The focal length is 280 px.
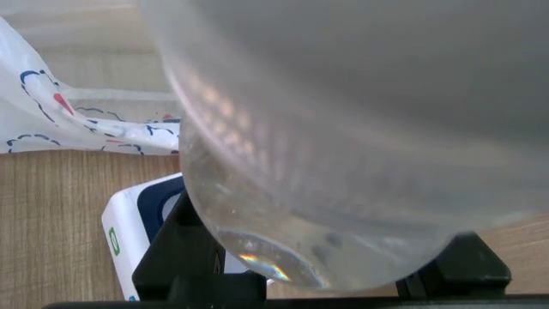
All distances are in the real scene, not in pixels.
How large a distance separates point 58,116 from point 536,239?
0.454 m

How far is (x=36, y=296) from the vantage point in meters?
0.166

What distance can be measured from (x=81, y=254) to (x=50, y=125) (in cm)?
8.6

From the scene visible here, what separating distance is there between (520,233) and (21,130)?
1.554ft

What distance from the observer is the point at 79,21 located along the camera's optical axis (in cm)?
24.4

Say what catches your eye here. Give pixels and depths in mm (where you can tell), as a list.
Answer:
- bottle [343,120]
- scanner [128,245]: 160 mm

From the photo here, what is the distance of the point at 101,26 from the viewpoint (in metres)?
0.256

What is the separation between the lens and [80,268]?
0.598 feet

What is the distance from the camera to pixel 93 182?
20.9 cm

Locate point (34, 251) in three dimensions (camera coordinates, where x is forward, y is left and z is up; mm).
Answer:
(175, 150, -61)

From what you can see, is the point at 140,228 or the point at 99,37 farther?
the point at 99,37

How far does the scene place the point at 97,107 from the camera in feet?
0.777

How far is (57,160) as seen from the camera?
20.4 cm

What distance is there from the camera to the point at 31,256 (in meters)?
0.173

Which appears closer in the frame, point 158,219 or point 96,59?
point 158,219

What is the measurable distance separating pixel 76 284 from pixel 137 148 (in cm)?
9.5

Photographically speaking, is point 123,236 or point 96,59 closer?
point 123,236

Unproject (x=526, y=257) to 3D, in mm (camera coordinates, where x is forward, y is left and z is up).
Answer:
(314, -280, -116)
